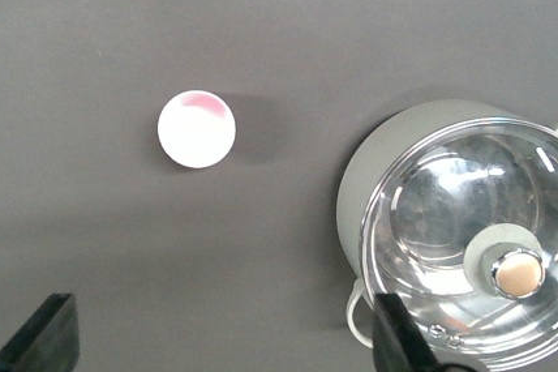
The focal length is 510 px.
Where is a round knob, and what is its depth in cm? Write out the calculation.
Location: (519, 272)
Edges: (492, 282), (542, 265)
Apparent span = √((542 - 492)² + (282 - 265)²) = 53 px
Physical span ≈ 4.5 cm
Distance = focal length × physical span / apparent span = 510 × 4.5 / 53 = 43.3 cm
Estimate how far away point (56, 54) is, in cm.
56.4
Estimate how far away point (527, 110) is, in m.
0.580
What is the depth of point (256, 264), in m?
0.609
